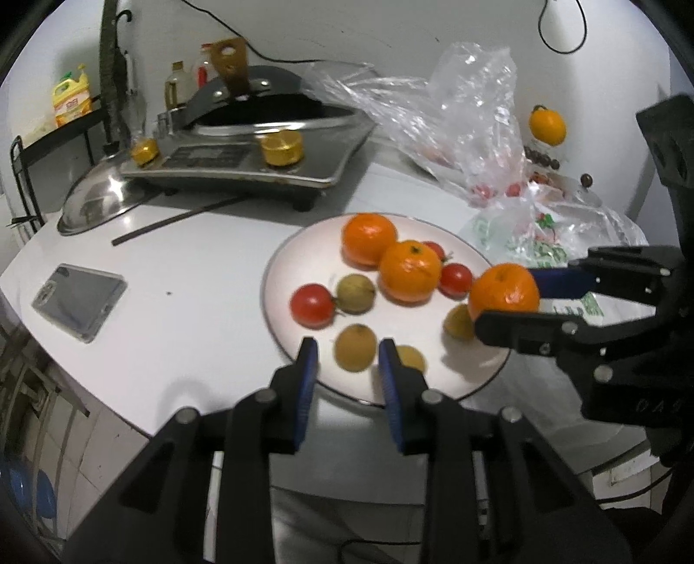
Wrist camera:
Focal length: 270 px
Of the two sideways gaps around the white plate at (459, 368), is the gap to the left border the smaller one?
no

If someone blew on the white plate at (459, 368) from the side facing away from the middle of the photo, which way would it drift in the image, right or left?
left

